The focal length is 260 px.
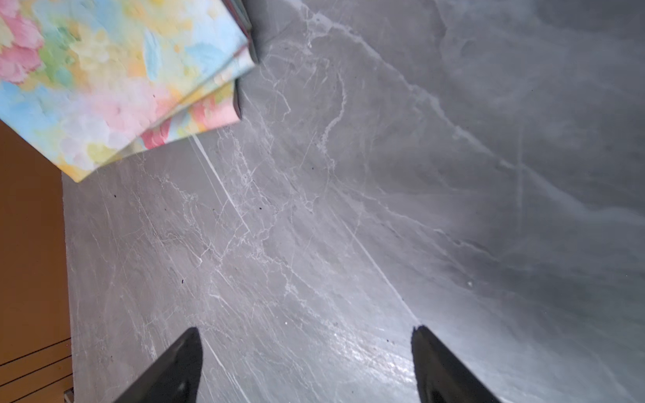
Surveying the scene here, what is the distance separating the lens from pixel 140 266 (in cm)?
29.4

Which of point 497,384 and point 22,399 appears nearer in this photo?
point 497,384

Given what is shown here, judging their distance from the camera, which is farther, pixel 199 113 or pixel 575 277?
pixel 199 113

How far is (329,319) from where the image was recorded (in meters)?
0.160

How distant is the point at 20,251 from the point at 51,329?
16.0 cm

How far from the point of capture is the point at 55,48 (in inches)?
5.72

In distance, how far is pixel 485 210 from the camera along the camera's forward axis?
4.53 inches

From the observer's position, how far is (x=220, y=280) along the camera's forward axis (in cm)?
21.5

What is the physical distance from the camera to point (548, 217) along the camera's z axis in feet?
0.344

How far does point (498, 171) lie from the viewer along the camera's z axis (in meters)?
0.111

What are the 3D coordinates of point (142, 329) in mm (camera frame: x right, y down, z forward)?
(-214, 142, 302)

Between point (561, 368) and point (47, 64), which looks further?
point (47, 64)

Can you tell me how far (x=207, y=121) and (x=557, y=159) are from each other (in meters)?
0.204

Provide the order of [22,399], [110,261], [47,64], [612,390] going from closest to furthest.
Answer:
[612,390]
[47,64]
[110,261]
[22,399]

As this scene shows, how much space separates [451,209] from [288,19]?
0.465 ft

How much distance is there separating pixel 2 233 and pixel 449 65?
2.220ft

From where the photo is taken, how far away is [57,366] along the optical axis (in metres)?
0.507

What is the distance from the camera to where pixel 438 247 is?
12.6cm

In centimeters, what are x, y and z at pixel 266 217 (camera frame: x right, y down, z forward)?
(-4.0, 1.0, 18.2)

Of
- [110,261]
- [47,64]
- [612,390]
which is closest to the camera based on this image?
[612,390]

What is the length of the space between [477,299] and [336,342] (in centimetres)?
8.1

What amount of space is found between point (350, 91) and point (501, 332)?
12.5 cm

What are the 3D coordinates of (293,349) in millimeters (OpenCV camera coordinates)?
(-20, 92, 178)
